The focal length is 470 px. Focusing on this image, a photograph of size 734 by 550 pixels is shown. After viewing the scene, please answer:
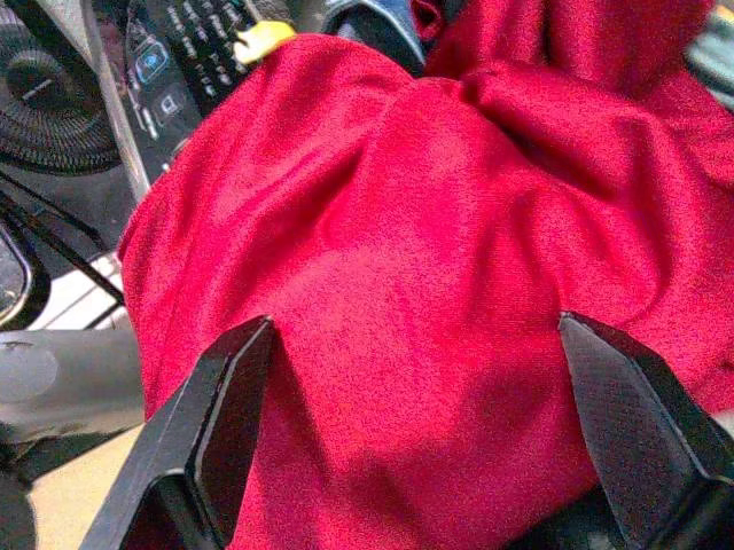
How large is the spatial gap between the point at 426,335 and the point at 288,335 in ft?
0.103

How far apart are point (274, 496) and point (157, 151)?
0.195 meters

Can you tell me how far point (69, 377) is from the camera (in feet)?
1.171

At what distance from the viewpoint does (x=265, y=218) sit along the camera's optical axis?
127 millimetres

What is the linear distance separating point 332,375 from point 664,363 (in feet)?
0.210

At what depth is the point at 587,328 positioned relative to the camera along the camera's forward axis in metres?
0.096

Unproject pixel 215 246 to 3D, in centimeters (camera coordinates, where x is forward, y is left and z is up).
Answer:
(12.7, 4.2, 0.6)

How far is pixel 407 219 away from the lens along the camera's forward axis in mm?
114

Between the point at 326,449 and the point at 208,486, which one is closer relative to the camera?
the point at 208,486

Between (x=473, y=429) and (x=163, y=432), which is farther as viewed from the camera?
(x=473, y=429)

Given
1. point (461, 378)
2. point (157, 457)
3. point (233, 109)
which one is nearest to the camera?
point (157, 457)

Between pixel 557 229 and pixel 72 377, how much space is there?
0.384m

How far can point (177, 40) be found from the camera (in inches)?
9.39

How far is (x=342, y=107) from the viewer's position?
13.1 centimetres

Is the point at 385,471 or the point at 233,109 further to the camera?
the point at 233,109

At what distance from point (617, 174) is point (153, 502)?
0.393ft

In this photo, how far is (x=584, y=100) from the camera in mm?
122

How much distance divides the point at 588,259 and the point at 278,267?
7.8 cm

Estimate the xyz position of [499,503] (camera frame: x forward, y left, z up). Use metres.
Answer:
(0.100, -0.028, -0.051)

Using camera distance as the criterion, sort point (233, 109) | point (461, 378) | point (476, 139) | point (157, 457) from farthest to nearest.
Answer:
point (233, 109), point (476, 139), point (461, 378), point (157, 457)

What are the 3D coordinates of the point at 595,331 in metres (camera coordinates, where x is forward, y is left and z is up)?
(0.094, -0.046, -0.013)

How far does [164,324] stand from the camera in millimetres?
139

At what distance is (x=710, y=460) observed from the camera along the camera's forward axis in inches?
2.57
